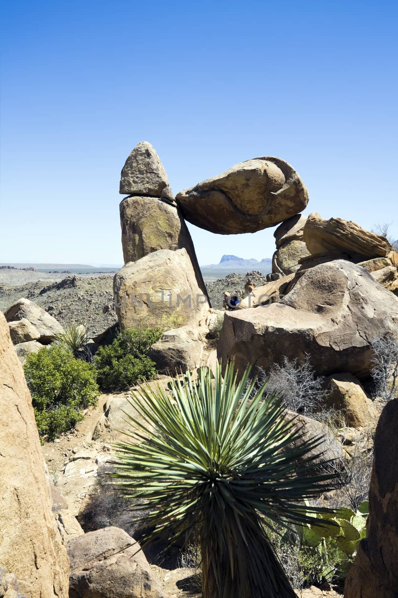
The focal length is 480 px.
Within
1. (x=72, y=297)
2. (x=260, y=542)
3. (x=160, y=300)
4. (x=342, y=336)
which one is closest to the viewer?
(x=260, y=542)

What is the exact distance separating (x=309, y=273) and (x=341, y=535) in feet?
17.3

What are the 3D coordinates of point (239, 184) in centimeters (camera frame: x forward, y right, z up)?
(1361, 115, 326)

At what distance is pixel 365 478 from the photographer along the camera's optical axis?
5.01 m

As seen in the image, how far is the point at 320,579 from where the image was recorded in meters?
4.29

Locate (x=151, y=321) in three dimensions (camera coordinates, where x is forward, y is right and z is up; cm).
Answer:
(1191, -118, -57)

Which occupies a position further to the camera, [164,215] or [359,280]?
[164,215]

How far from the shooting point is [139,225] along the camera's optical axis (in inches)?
546

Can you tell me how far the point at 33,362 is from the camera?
9.45 m

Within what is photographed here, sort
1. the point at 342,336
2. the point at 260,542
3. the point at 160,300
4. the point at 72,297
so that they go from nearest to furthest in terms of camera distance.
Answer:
1. the point at 260,542
2. the point at 342,336
3. the point at 160,300
4. the point at 72,297

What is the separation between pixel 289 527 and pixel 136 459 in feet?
3.65

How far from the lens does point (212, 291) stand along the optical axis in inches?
1127

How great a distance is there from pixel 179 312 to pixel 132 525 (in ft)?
23.4

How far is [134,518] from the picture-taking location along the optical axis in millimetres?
5648

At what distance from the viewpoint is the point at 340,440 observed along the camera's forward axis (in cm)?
627

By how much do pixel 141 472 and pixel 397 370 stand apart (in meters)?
6.05

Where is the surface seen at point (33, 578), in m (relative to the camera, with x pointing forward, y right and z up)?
(2.52, -0.87, -1.47)

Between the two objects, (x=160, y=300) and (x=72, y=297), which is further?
(x=72, y=297)

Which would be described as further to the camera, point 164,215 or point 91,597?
point 164,215

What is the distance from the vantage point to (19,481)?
99.7 inches

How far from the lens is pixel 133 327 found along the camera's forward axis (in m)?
11.7

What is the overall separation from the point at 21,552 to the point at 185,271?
11.1 m

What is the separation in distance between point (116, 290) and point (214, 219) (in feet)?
14.2
